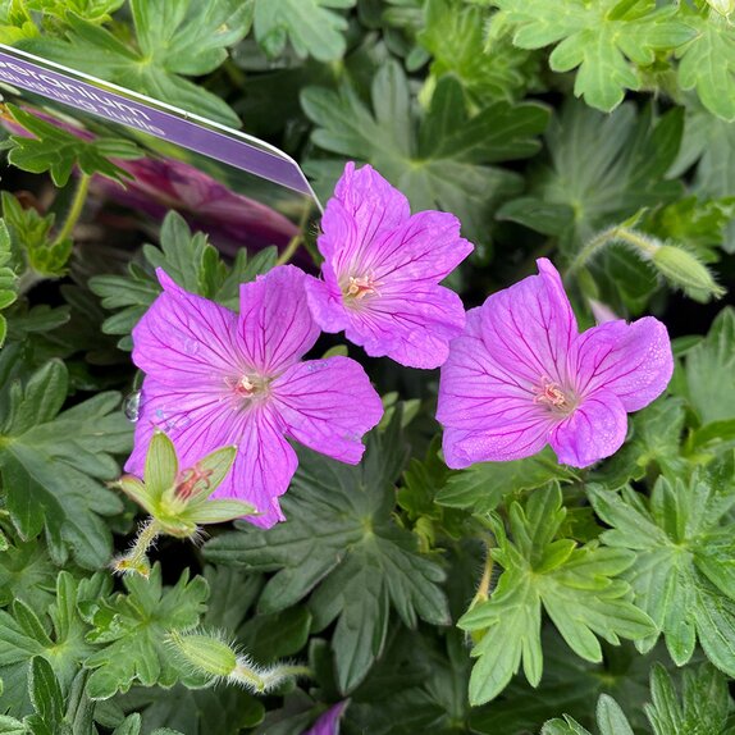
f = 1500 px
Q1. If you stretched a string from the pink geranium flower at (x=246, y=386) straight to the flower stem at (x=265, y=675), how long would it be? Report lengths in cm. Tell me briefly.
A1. Straight line: 4.8 centimeters.

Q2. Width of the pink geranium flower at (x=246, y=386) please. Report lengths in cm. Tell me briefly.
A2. Roughly 4.1 centimeters.

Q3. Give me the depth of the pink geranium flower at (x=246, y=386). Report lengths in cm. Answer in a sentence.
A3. I'd say 24.3 centimeters.

